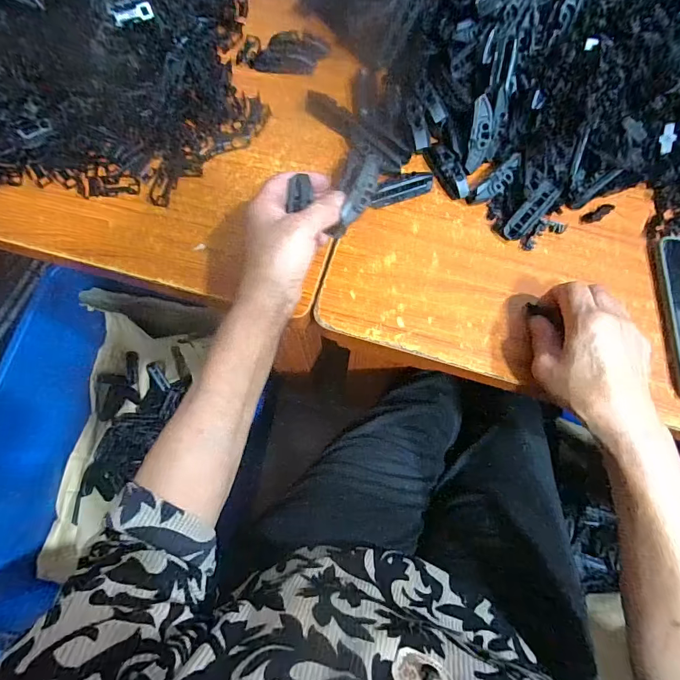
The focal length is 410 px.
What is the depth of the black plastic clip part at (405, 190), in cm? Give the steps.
Endpoints: (371, 198), (433, 179)
True size ~ 6.6 cm
Size in pixels = sqrt((433 - 371)**2 + (198 - 179)**2) = 65 px
Depth = focal length * true size / size in pixels = 410 * 6.6 / 65 = 41.6 cm
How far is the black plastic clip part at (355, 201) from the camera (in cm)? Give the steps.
Endpoints: (363, 157), (343, 235)
True size ~ 7.0 cm
Size in pixels = sqrt((363 - 343)**2 + (235 - 157)**2) = 81 px
Depth = focal length * true size / size in pixels = 410 * 7.0 / 81 = 35.4 cm
